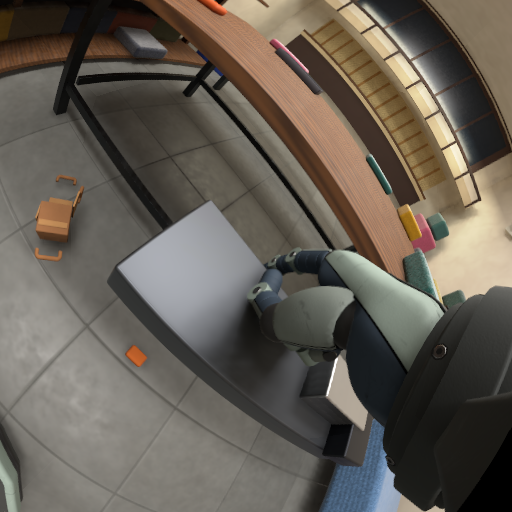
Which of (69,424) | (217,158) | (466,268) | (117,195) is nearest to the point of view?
(69,424)

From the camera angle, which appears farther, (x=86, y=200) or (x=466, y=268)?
(x=466, y=268)

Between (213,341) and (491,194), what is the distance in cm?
567.2

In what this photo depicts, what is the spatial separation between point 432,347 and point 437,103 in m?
4.507

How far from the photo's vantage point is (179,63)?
6.343ft

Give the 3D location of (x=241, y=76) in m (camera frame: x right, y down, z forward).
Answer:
(-0.034, -0.421, 0.442)

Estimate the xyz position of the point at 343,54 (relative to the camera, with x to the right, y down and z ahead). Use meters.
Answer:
(1.648, -3.794, 3.081)

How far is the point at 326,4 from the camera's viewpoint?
8.438 ft

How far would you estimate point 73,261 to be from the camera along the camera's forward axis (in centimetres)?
76.1

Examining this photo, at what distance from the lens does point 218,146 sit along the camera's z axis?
1.787 meters

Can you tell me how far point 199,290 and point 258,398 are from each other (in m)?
0.068

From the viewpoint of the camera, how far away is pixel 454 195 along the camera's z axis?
3647 millimetres

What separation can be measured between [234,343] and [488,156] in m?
5.764

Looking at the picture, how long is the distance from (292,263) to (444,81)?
5.327 m

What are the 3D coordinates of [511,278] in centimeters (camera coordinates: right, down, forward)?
(325.0, 28.6, 171.6)

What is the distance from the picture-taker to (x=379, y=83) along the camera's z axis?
3.144 meters

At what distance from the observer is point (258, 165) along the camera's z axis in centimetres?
212.5

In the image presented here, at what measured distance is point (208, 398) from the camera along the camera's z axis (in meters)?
0.950

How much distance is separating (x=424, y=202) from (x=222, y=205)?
4.654m

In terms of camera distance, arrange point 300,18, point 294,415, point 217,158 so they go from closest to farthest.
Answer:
1. point 294,415
2. point 217,158
3. point 300,18

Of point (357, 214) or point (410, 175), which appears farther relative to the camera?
point (410, 175)

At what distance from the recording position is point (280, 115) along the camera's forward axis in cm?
46.7
